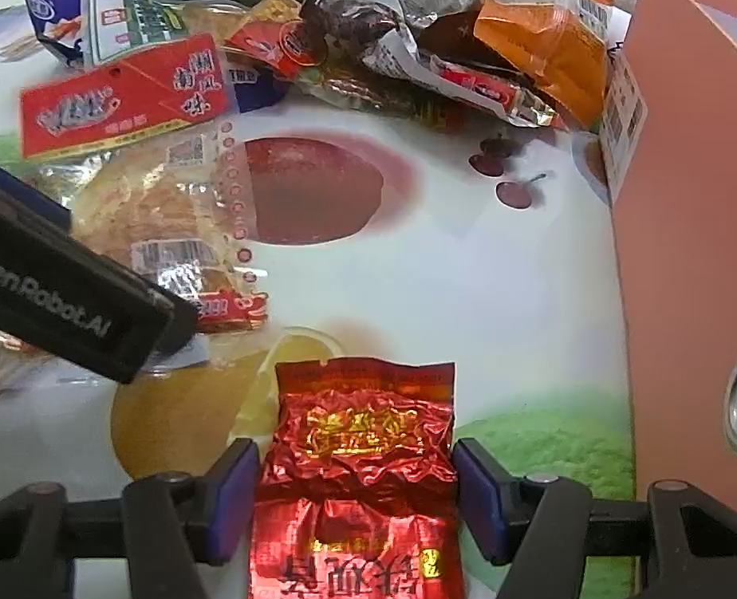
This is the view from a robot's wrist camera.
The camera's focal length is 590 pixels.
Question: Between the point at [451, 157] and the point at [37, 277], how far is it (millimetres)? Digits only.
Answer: 237

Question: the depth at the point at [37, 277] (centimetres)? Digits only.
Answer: 10.2

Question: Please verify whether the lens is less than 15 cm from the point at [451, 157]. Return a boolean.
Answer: false

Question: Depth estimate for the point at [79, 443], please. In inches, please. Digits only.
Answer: 6.5

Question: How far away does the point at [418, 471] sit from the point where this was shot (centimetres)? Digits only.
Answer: 13.8

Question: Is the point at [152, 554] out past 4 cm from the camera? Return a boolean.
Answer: true

